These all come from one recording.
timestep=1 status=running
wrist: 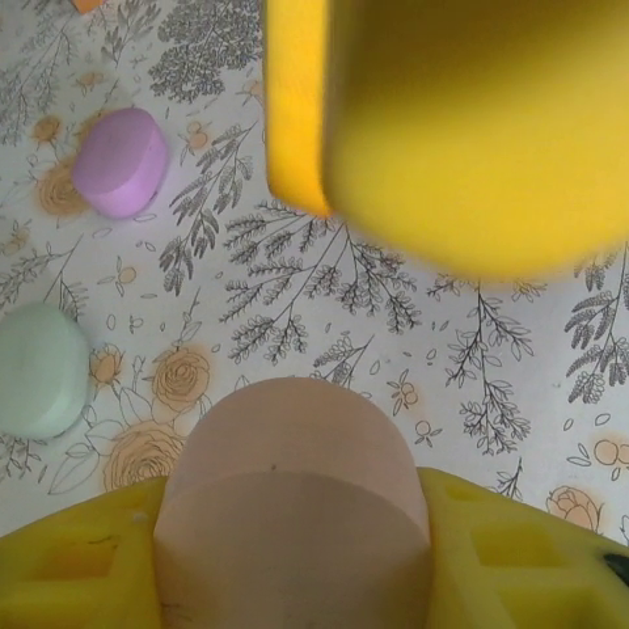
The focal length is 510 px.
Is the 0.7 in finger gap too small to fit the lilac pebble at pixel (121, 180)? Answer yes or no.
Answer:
yes
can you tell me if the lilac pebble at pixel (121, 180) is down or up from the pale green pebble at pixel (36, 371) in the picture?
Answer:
up
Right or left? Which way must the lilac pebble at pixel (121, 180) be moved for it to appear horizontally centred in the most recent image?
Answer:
right
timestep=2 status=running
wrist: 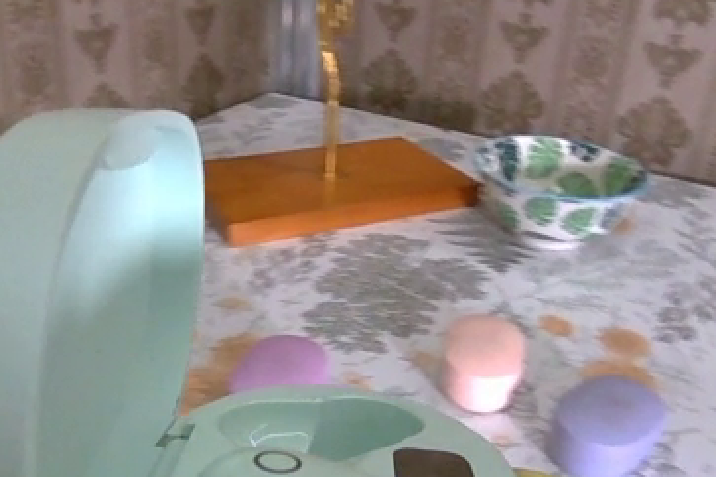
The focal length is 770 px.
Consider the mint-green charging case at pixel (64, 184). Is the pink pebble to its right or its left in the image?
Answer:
right
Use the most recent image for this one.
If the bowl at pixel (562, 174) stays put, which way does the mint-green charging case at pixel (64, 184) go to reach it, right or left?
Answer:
right
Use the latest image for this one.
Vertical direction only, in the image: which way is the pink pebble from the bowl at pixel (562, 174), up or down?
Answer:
down
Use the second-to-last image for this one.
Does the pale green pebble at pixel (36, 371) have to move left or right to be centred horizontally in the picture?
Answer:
right
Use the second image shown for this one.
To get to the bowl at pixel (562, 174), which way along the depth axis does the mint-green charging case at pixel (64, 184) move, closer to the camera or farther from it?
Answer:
farther
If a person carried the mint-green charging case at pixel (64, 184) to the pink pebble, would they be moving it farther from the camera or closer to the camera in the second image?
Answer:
farther
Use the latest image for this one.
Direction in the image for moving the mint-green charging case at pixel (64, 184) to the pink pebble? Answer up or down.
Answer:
down
